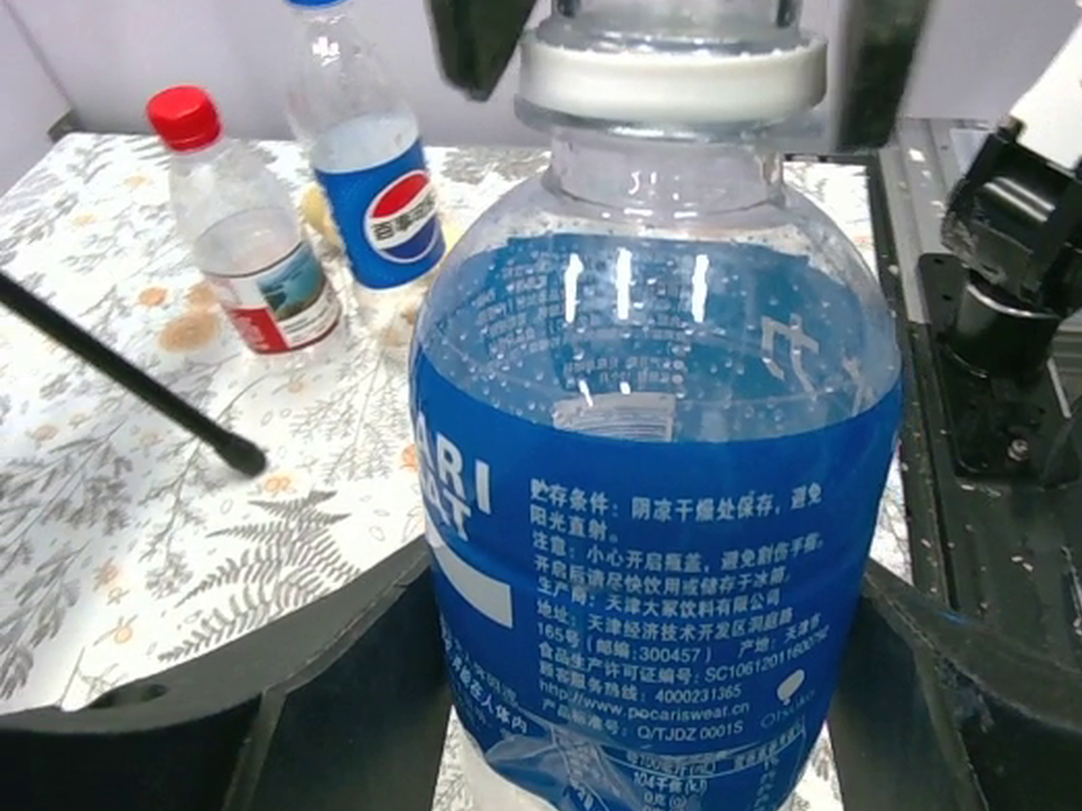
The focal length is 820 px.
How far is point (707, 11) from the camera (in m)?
0.08
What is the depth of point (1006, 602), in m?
0.42
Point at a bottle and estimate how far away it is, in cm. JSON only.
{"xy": [656, 401], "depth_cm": 7.8}
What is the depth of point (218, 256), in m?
0.44
